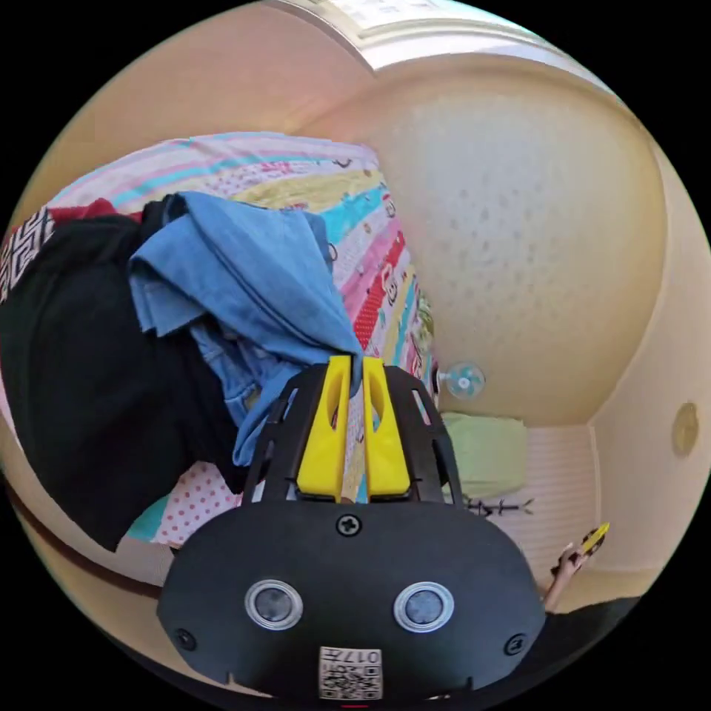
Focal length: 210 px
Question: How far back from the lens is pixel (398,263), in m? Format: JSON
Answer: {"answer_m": 1.312}

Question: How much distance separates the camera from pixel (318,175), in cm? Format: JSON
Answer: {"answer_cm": 59.8}

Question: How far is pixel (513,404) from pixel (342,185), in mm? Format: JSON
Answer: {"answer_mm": 3114}

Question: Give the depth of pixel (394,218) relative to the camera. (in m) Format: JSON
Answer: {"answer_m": 1.319}

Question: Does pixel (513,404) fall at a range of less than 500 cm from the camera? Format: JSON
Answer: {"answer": true}

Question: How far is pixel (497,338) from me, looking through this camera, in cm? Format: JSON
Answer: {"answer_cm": 182.0}

